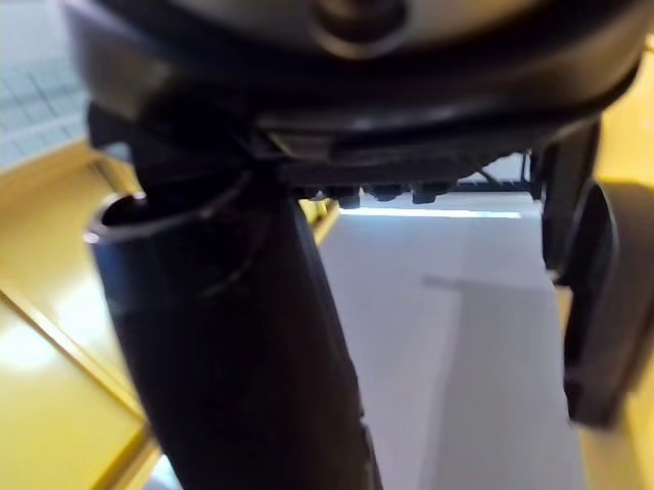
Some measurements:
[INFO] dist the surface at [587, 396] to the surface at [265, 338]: 36.3 cm
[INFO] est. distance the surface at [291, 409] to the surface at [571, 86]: 7.5 cm
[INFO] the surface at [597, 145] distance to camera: 39.0 cm
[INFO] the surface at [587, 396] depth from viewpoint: 28.8 cm
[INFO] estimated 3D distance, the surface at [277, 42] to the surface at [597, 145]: 49.9 cm
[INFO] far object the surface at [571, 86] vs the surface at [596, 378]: The surface at [596, 378]
